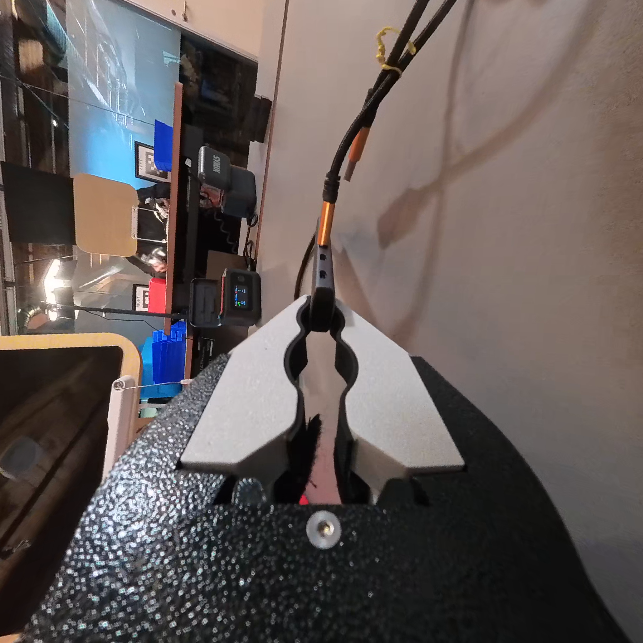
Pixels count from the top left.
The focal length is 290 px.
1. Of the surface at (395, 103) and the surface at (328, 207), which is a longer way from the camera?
the surface at (395, 103)
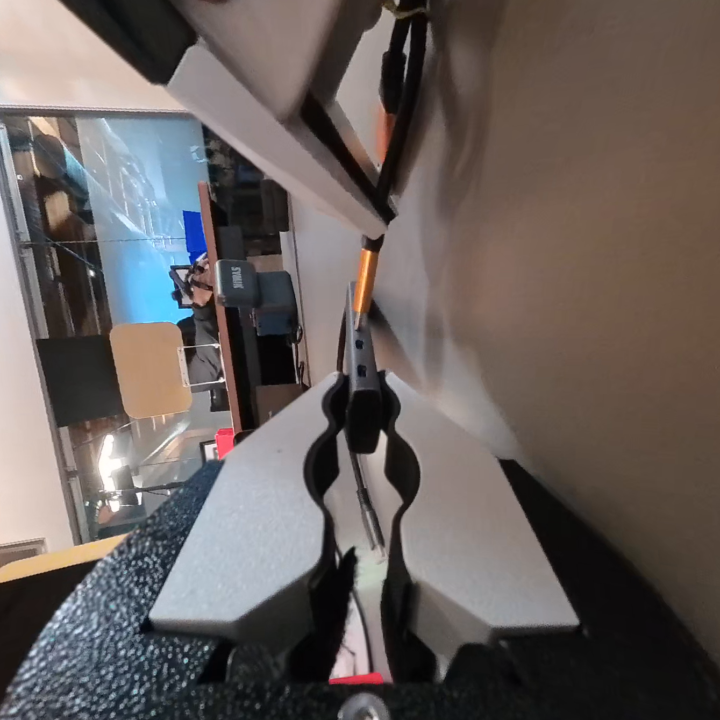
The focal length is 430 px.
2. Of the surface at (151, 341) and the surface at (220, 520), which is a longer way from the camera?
the surface at (151, 341)
